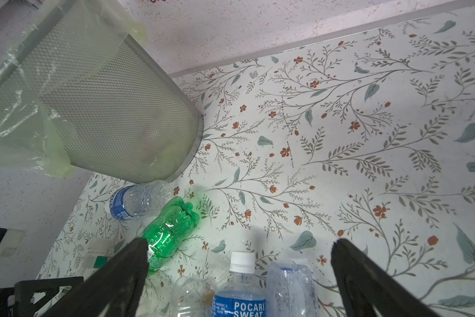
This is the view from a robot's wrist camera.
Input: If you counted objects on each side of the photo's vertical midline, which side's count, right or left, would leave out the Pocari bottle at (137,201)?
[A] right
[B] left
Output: A
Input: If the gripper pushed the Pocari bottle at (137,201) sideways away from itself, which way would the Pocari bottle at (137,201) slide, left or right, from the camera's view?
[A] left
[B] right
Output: A
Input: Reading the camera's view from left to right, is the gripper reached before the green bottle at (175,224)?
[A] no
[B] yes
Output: A
